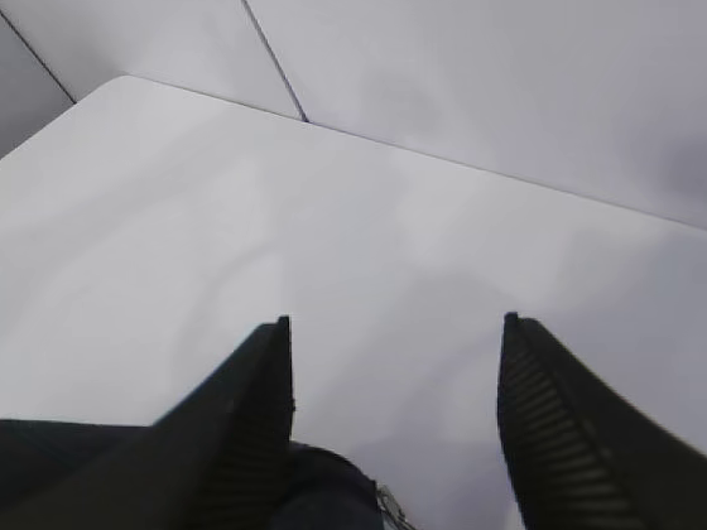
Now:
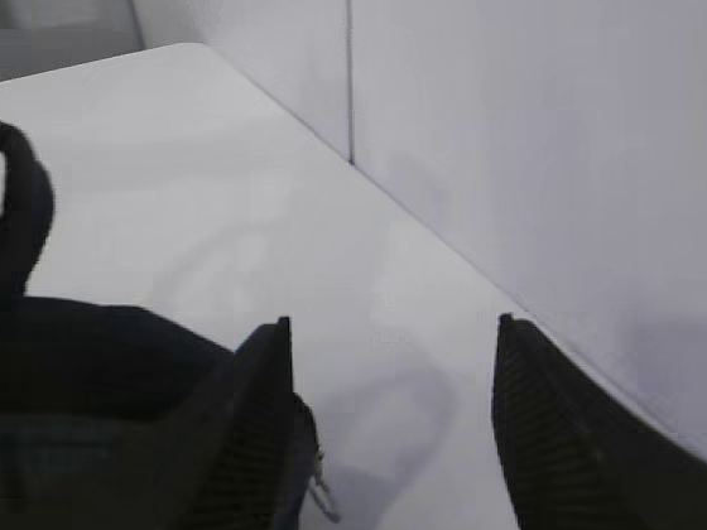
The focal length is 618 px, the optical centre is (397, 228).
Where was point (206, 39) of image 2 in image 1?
[125, 69]
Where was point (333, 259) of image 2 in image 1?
[323, 224]
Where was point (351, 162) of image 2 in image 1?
[306, 120]
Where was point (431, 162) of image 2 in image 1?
[376, 77]
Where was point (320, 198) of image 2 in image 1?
[288, 171]
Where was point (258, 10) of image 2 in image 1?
[147, 10]
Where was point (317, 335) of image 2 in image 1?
[333, 307]
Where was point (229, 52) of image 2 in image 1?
[148, 70]
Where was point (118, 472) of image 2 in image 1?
on the gripper
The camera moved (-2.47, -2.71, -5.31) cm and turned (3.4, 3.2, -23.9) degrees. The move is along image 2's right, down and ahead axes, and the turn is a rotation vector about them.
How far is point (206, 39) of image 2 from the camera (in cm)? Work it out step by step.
In image 1: (125, 69)
Lens distortion: small
Corrected for the turn = (125, 69) rotated by (-3.4, -3.2, 23.9) degrees = (171, 0)
Shift in y = 0 - 39 = -39 px
Pixels from centre = 0 - 228 = -228 px
Depth = (focal length * move down - pixels from centre * move ahead) / shift = (618 * (-2.71) - (-228) * (-5.31)) / (-39) = (-1674.78 - 1210.68) / (-39) = -2885.46 / (-39) = 74.0 cm
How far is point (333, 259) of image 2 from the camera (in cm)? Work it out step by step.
In image 1: (323, 224)
Lens distortion: small
Corrected for the turn = (323, 224) rotated by (-3.4, -3.2, 23.9) degrees = (289, 223)
Shift in x = 289 - 333 = -44 px
Pixels from centre = 289 - 397 = -108 px
Depth = (focal length * move right - pixels from centre * move ahead) / shift = (618 * (-2.47) - (-108) * (-5.31)) / (-44) = (-1526.46 - 573.48) / (-44) = -2099.94 / (-44) = 47.7 cm
